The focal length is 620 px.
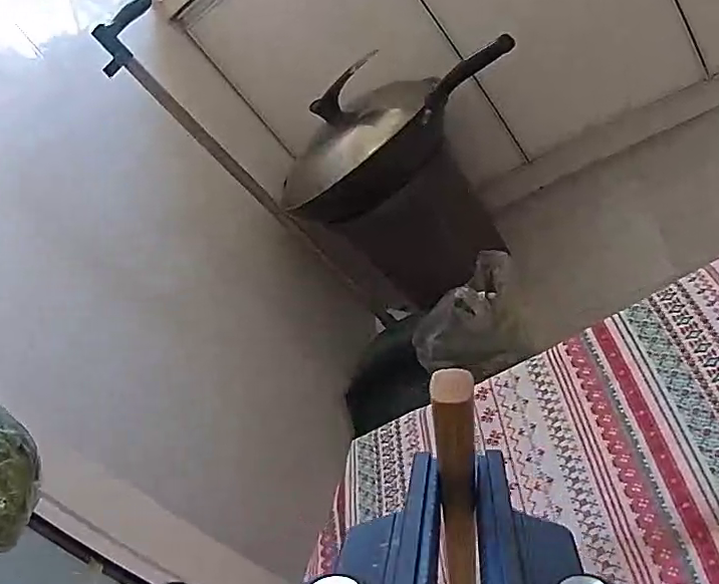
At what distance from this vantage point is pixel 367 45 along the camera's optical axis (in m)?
1.063

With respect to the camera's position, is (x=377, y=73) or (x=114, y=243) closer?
(x=114, y=243)

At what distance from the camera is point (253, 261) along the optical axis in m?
1.005

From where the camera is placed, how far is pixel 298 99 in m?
1.151

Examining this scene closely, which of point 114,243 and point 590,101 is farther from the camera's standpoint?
point 590,101

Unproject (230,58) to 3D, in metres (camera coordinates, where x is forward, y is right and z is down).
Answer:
(1.113, -0.258, -0.444)

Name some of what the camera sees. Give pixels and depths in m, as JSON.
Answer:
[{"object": "lidded wok", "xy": [368, 151], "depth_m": 0.878}, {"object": "dark bin", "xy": [420, 240], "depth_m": 0.999}, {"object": "round wooden chopstick", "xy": [452, 453], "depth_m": 0.115}, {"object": "patterned tablecloth", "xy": [670, 421], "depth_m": 0.410}]

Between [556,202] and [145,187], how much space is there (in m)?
0.772

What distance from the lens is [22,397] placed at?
1.850ft

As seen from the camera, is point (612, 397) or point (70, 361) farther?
point (70, 361)

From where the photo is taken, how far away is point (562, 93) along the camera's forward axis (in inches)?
42.02

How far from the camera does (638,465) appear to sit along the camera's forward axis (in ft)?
1.328

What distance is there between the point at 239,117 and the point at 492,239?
53.0cm

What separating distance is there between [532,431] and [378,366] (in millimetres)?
566

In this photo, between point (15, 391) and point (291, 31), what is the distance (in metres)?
0.790

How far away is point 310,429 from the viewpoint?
0.948 m

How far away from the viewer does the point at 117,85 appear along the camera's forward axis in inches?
34.85

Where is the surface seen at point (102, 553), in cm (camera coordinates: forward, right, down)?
(46.3, -22.7, 21.6)
